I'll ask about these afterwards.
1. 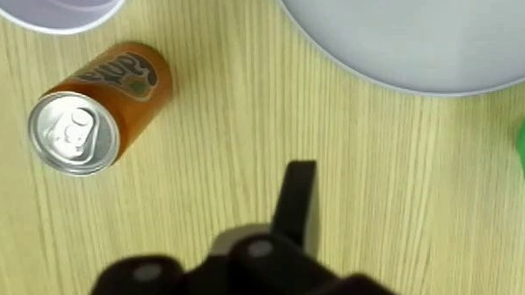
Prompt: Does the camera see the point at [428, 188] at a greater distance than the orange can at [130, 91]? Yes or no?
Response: Yes

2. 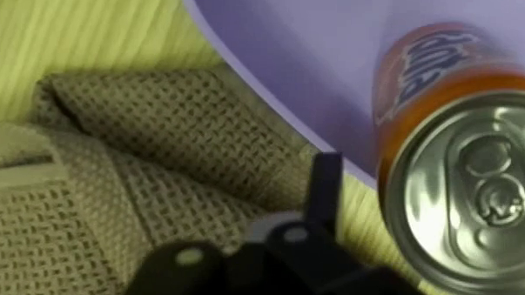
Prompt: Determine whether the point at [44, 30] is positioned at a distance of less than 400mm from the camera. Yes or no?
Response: Yes

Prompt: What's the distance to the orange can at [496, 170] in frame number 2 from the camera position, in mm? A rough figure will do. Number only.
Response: 150

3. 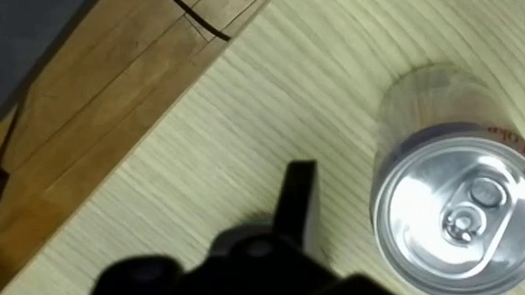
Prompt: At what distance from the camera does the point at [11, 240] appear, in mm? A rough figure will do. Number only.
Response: 1230

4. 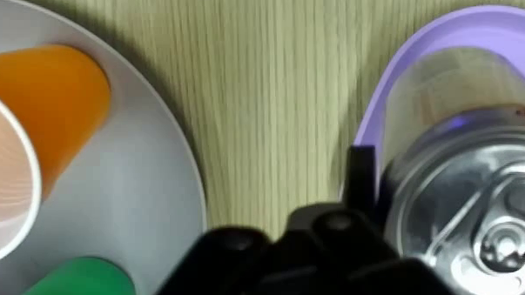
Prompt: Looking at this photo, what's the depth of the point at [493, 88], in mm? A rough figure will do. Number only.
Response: 154

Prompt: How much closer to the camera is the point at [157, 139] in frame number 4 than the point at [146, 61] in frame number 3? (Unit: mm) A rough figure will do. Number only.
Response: 711

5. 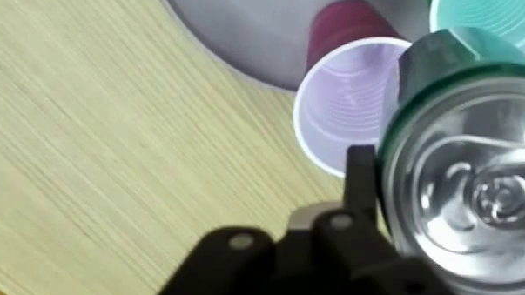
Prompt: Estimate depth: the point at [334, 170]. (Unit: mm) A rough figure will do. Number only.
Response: 372

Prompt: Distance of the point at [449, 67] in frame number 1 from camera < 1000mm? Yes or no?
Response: Yes

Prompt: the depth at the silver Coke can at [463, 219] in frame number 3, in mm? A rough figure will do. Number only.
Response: 188

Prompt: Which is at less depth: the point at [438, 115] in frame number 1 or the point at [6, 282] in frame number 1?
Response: point at [438, 115] in frame number 1

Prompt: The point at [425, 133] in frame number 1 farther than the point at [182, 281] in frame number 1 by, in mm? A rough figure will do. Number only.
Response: 349

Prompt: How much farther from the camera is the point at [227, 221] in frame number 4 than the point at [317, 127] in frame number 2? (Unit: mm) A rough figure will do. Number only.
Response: 172

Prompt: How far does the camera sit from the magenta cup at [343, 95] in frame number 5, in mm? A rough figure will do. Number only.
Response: 418

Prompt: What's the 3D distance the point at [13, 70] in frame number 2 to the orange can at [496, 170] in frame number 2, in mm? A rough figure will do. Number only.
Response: 195

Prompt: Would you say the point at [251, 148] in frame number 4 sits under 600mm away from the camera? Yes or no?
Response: Yes

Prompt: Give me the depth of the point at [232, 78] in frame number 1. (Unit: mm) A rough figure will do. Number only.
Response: 474

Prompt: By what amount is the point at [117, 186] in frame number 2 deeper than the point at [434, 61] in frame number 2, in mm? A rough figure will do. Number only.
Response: 61

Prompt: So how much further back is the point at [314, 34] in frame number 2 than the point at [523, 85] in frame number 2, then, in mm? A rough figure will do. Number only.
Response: 99

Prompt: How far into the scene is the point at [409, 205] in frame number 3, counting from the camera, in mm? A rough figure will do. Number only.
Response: 191

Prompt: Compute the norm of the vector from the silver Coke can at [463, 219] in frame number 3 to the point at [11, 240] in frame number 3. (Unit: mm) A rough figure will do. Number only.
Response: 1162

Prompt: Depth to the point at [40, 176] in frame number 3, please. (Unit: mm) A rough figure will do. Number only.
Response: 1189

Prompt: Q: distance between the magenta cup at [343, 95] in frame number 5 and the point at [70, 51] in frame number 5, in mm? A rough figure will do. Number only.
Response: 198

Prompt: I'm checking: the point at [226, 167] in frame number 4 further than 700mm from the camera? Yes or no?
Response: No

